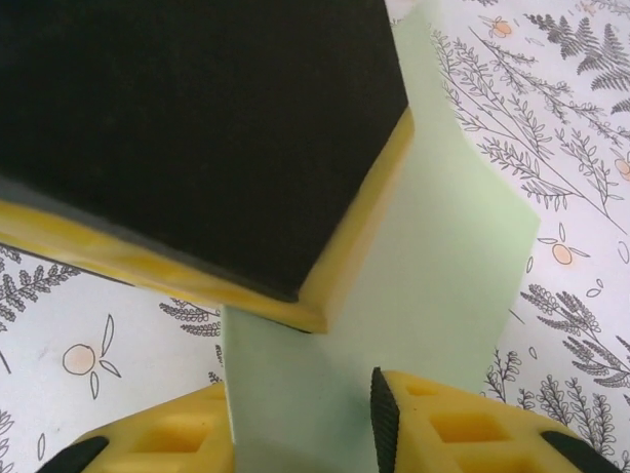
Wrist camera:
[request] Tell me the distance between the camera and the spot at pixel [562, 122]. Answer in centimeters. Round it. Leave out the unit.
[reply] 21
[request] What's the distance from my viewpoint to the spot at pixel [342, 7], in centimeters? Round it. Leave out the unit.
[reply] 5
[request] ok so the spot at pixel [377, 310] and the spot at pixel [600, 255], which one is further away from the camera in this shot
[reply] spot at pixel [600, 255]
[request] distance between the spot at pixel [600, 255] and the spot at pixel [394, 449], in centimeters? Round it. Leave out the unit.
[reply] 15
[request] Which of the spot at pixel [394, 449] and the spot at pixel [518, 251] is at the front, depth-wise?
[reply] spot at pixel [394, 449]
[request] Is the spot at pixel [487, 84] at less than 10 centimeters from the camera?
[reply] nope
